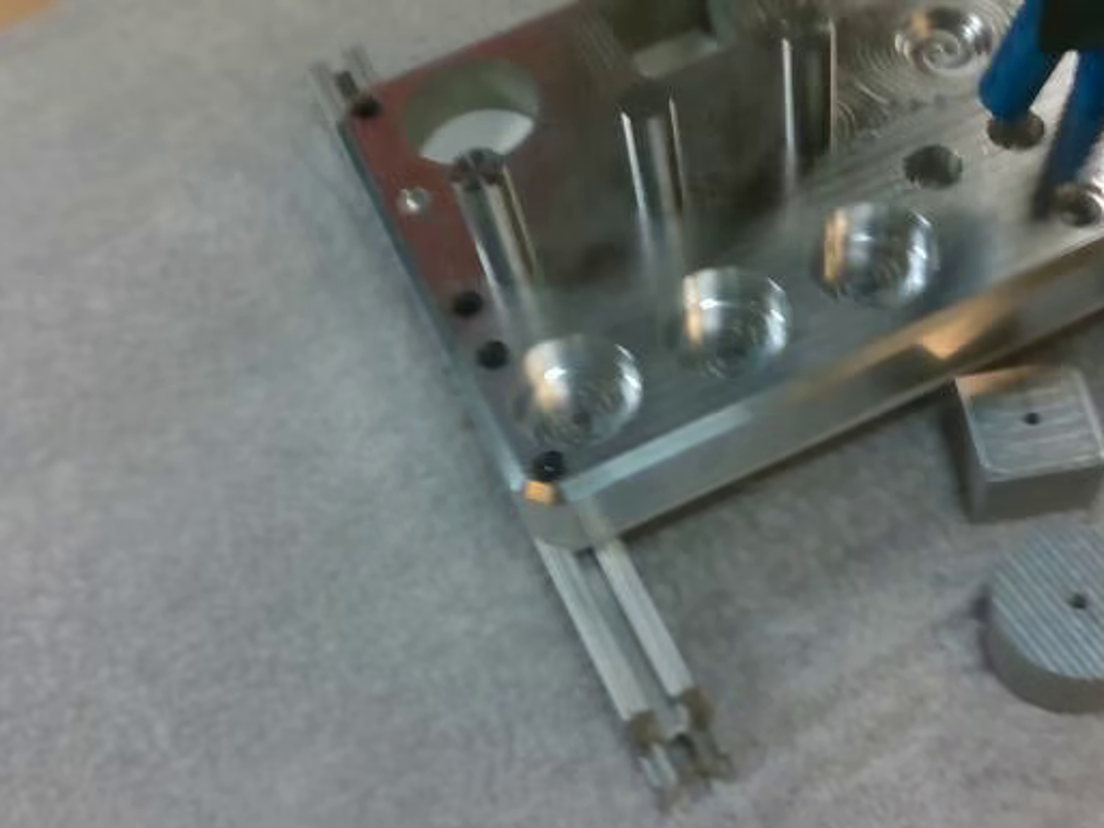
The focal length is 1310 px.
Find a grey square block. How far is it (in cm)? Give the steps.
Position in the image: (1031, 441)
Endpoints: (1022, 369), (1044, 512)
Apparent size = √((1044 − 1022)² + (512 − 369)²) = 145 px
True size ≈ 4.6 cm
Distance from the camera = focal length × true size / apparent size = 1310 × 4.6 / 145 = 41.6 cm
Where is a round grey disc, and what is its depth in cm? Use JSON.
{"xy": [1074, 601], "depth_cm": 38.7}
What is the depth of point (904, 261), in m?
0.414
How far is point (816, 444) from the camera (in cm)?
45.1
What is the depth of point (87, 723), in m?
0.430
